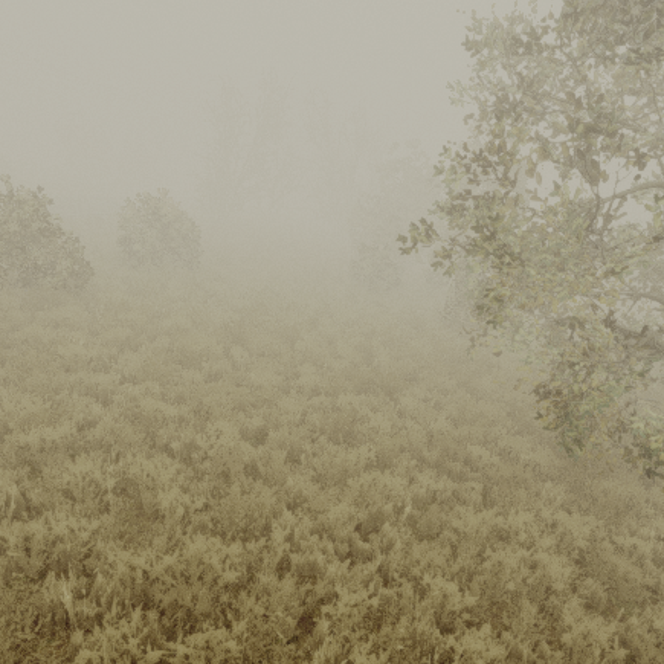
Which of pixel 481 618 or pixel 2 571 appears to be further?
pixel 481 618

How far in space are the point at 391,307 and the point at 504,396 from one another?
291 inches

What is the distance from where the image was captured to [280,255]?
26.7 metres

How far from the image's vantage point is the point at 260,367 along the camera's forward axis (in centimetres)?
1011

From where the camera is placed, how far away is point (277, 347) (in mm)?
11417

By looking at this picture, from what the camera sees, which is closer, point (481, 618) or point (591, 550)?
point (481, 618)

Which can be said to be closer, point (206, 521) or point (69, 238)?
point (206, 521)

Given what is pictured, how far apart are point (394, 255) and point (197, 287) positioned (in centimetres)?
1240

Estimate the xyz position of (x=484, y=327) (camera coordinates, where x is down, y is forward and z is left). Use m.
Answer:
(-0.11, 10.56, -3.34)

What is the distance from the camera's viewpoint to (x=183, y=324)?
1149 cm

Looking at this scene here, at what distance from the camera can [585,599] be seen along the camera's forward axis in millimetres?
5447

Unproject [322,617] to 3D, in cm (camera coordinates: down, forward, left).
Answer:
(256, 442, 8)

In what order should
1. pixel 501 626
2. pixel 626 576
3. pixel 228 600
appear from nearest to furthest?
pixel 228 600
pixel 501 626
pixel 626 576

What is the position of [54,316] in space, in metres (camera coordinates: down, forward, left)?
(-0.35, 10.98, 6.12)

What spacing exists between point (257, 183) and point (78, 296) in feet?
84.3

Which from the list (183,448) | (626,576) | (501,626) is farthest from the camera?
(183,448)

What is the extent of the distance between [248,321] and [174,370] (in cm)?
356

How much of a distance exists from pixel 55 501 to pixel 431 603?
4.07 m

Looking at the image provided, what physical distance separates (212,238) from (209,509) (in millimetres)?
24631

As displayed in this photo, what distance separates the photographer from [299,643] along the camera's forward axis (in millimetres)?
4503

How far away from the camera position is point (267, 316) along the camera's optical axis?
520 inches

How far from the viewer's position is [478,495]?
6.76m
